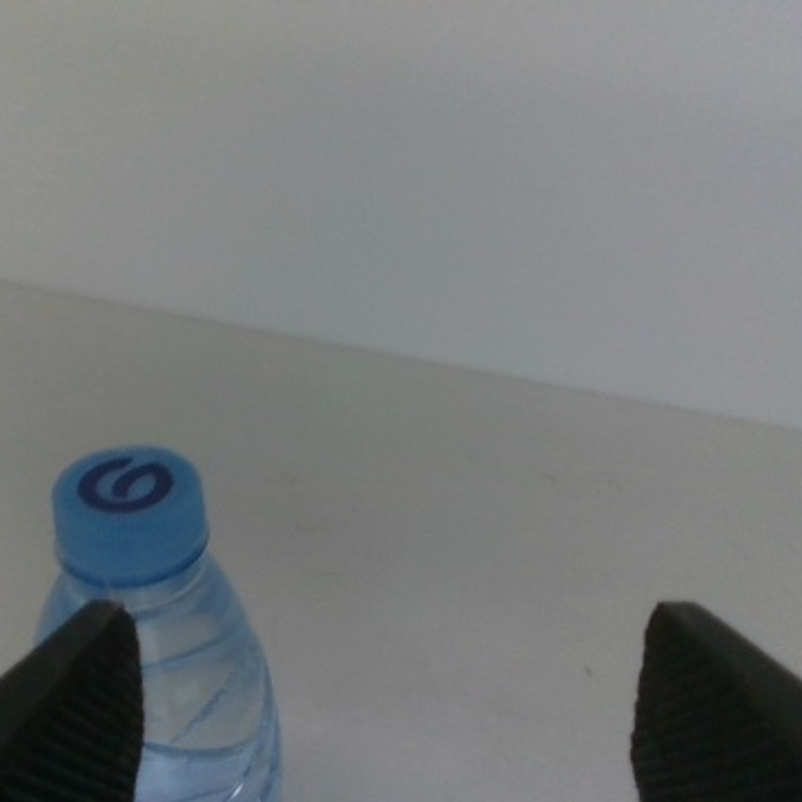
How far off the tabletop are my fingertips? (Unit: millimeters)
192 mm
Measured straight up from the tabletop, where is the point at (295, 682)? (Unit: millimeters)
0 mm
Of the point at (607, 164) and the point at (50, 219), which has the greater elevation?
The point at (607, 164)
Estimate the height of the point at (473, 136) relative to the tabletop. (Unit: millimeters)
141 mm
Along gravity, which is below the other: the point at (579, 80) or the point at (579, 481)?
The point at (579, 481)
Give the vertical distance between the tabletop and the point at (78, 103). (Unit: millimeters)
129 mm
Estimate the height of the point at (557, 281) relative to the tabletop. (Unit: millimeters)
68 mm
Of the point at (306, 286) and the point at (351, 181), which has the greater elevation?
The point at (351, 181)
